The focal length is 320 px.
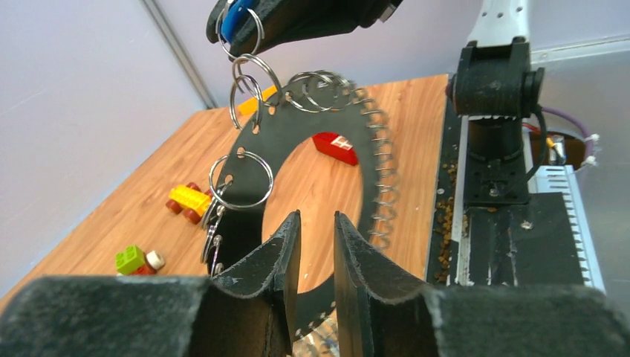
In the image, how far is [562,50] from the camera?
0.572 meters

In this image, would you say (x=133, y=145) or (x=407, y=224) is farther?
(x=133, y=145)

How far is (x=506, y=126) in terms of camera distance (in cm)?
38.5

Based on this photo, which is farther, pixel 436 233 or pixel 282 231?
pixel 436 233

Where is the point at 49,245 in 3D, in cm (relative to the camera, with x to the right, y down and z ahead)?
(-53.8, 12.6, 62.9)

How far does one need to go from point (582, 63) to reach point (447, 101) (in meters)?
0.220

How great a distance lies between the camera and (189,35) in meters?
0.847

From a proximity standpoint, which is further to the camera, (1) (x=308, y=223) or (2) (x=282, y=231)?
(1) (x=308, y=223)

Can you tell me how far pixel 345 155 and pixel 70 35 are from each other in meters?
0.636

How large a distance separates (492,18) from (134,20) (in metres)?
0.808

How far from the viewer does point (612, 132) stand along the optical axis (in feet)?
1.318

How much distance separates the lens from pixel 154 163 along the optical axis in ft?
2.532

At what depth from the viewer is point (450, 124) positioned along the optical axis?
0.523 m

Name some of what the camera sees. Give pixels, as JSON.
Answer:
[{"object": "keyring", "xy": [244, 180]}]

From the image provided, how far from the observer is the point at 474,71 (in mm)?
353

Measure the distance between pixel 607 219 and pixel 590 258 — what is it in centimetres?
5.4

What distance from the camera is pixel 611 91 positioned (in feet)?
1.498

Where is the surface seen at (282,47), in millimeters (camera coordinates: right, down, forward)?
(-94, -327, 786)
